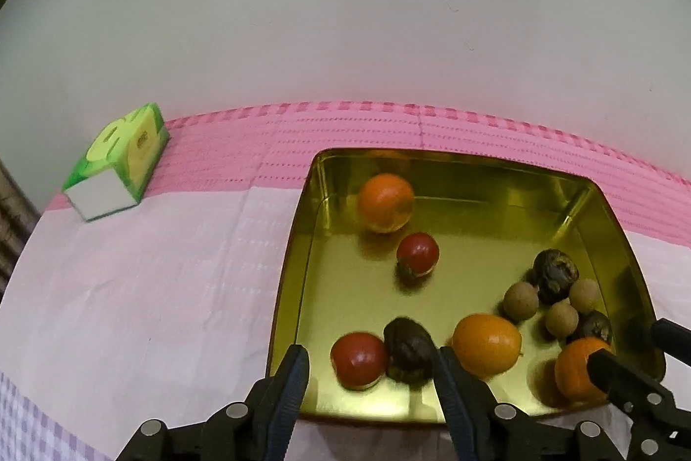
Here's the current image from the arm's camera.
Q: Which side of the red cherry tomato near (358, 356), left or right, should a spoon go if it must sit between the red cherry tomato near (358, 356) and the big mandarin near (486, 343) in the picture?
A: Right.
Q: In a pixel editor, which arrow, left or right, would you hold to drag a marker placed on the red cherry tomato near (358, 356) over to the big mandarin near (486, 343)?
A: Right.
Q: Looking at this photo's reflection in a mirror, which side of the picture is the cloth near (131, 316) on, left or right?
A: Right.
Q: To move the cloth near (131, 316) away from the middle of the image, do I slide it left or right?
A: Left.
